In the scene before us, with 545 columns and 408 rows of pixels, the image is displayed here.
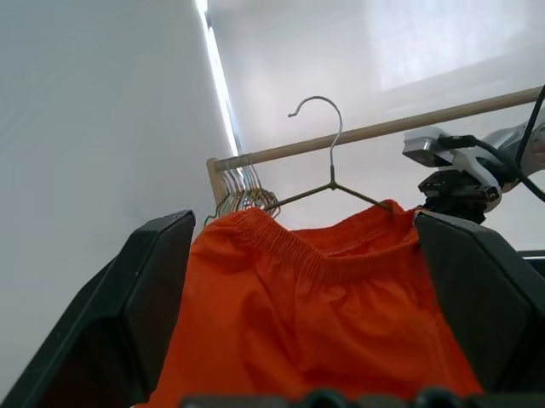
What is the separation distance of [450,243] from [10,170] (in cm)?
72.4

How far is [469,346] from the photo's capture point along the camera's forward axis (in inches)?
3.23

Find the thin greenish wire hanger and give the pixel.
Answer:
(332,161)

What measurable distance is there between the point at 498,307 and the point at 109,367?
0.081 m

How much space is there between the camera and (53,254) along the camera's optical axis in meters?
0.639

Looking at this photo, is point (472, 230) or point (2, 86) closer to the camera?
point (472, 230)

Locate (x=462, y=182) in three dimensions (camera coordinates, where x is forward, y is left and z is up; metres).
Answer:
(0.373, -0.214, 0.025)

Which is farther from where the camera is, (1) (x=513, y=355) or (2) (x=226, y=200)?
(2) (x=226, y=200)

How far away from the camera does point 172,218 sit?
0.094 metres

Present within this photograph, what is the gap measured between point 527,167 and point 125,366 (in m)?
0.471

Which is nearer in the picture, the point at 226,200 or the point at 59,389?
the point at 59,389

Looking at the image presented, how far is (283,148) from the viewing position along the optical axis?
2.602 ft

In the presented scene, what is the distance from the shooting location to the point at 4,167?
0.582m

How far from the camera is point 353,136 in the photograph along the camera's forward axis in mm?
751

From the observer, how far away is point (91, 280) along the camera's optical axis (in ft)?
0.223

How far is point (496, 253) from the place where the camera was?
0.073 m

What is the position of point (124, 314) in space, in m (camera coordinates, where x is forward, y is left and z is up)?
(0.062, 0.027, -0.021)

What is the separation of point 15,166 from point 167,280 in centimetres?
68.7
